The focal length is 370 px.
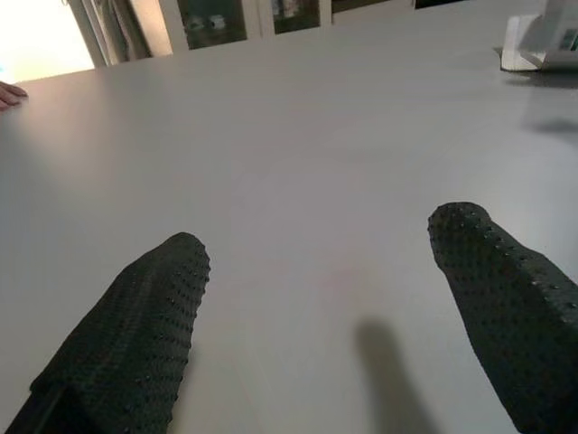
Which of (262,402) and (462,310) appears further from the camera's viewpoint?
(262,402)

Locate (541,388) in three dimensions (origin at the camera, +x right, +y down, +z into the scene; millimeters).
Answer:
(42, 29, 61)

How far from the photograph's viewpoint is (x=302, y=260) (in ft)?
0.58

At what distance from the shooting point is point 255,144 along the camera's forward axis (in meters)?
0.29

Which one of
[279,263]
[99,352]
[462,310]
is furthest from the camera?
[279,263]

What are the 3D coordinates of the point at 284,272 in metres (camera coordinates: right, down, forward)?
(-0.004, 0.026, 0.172)

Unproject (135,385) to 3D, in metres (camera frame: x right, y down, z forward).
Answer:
(-0.026, 0.028, 0.059)

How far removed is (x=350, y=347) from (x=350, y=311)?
0.02 metres

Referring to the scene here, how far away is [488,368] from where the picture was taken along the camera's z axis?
7.8 cm

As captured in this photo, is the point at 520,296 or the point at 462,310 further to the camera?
the point at 462,310

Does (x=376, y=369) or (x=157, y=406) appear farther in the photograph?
(x=376, y=369)

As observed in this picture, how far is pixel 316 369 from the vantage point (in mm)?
133

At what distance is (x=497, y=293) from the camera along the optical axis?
2.84 inches

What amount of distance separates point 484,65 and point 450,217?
38.3cm

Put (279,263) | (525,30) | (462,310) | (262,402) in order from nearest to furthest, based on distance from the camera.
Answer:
(462,310) < (262,402) < (279,263) < (525,30)

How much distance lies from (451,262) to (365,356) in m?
0.06

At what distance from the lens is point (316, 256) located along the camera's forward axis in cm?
17.9

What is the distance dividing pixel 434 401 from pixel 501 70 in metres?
0.38

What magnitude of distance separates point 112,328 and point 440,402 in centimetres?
10.5

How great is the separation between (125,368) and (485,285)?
7.0cm

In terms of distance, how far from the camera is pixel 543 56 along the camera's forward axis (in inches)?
13.14

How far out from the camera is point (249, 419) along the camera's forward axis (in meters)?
0.12

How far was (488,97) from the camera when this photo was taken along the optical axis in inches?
12.75
